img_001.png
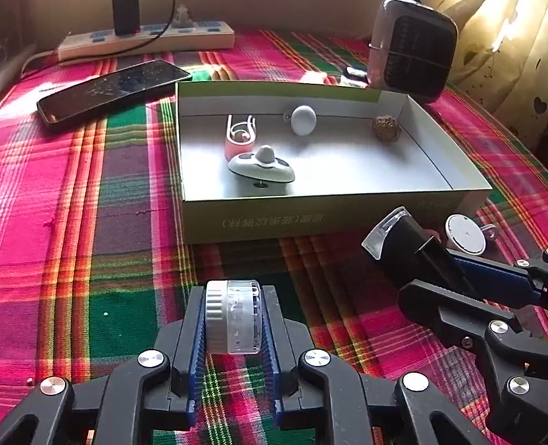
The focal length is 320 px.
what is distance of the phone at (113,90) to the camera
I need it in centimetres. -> The phone at (113,90) has a depth from the camera of 27.1 cm.
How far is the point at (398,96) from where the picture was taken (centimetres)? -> Relative to the camera, the point at (398,96) sits at a depth of 30.8 cm.
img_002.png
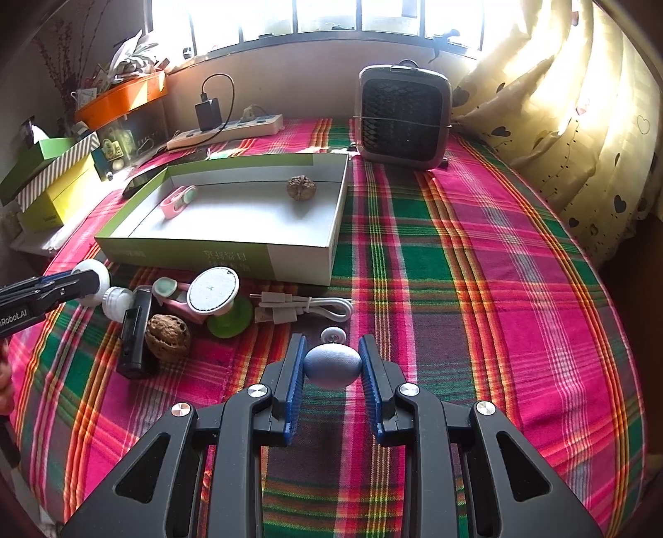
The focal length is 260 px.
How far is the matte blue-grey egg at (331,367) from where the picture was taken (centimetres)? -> Seen from the camera, the matte blue-grey egg at (331,367) lies at a depth of 10.2 cm.
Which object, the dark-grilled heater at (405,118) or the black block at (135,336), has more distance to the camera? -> Comparing the black block at (135,336) and the dark-grilled heater at (405,118), the more distant object is the dark-grilled heater.
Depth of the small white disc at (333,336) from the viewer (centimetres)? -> From where the picture was taken, the small white disc at (333,336) is about 12.5 cm away.
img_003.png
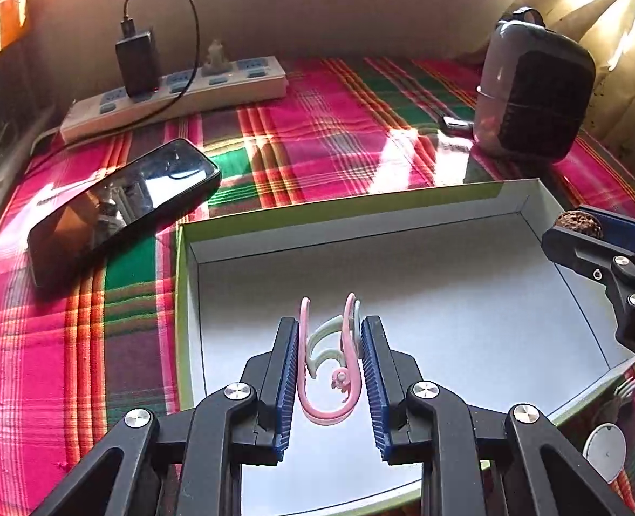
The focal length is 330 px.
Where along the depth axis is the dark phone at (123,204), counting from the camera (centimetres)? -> The depth at the dark phone at (123,204) is 20.6 cm.
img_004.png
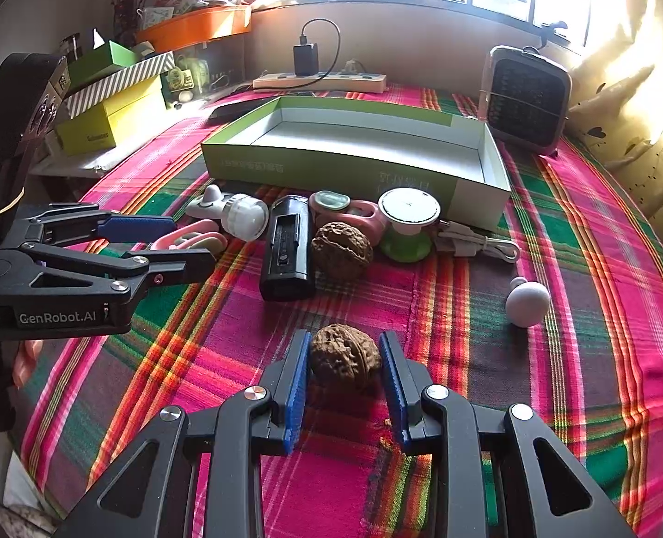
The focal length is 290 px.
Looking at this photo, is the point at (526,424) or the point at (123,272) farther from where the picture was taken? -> Comparing the point at (526,424) with the point at (123,272), the object at greater depth is the point at (123,272).
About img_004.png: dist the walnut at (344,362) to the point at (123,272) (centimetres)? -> Measured in 3D, the distance from the walnut at (344,362) to the point at (123,272) is 9.8 cm.
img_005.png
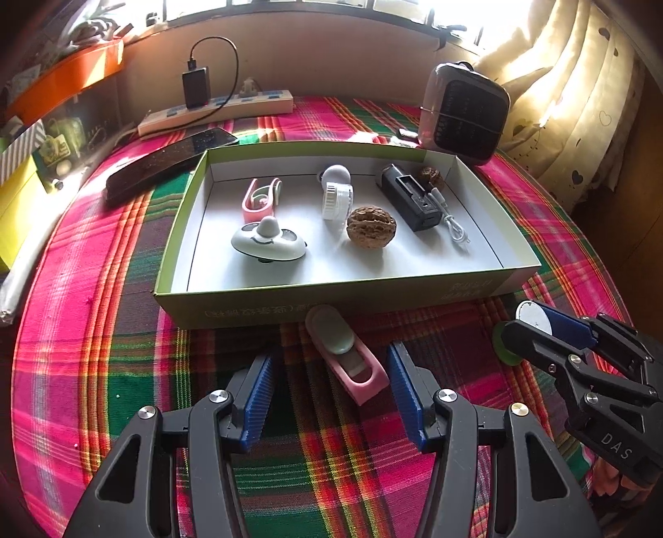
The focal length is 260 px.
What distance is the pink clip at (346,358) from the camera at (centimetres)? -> The photo places the pink clip at (346,358) at a depth of 11.0 cm.
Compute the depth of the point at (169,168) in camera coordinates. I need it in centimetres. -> The distance from the camera to the point at (169,168) is 20.1 cm.
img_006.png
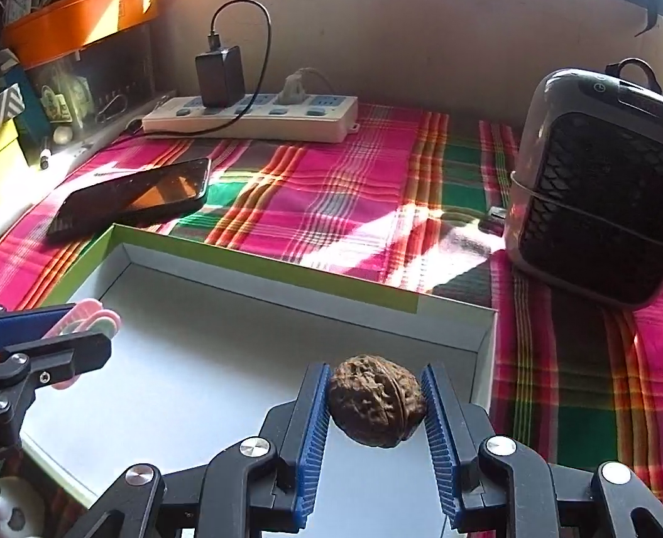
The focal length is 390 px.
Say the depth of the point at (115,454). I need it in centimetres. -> The z-distance from the camera to the point at (115,454) is 15.5 cm.
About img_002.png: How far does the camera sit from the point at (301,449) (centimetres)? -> The distance from the camera to the point at (301,449) is 10.6 cm.
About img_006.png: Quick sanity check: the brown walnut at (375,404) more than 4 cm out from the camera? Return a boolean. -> true
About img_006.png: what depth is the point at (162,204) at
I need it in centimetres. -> The distance from the camera to the point at (162,204) is 28.8 cm.
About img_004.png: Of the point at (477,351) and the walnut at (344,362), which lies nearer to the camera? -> The point at (477,351) and the walnut at (344,362) differ in depth, and the closer of them is the walnut at (344,362).
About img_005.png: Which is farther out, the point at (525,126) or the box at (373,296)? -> Checking the point at (525,126) against the box at (373,296), the farther from the camera turns out to be the point at (525,126).
